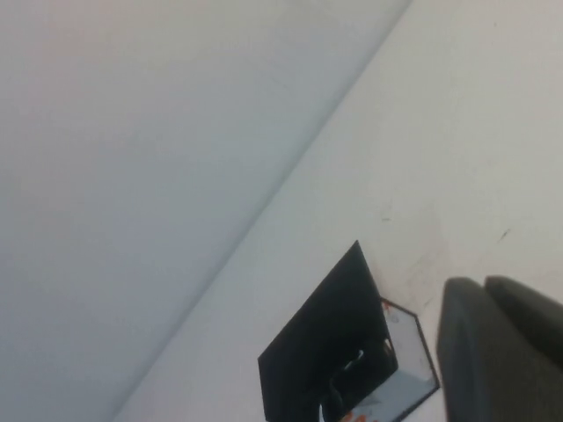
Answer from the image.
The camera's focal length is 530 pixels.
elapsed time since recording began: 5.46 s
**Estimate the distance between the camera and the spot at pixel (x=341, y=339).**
Estimated at 0.429 meters.

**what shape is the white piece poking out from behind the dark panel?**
it's an angular piece with straight edges and clear corners, only partly visible.

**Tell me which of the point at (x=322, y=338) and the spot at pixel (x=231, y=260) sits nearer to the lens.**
Pretty sure it's the point at (x=322, y=338).

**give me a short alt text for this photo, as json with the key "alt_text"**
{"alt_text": "a dark, flat-sided object on a pale surface, with a blurry dark shape at the lower right edge"}

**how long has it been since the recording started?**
it's been 5.46 seconds since the recording began.

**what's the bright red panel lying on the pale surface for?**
the panel is black, not red

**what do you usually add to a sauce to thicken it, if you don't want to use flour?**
cornstarch mixed with cold water

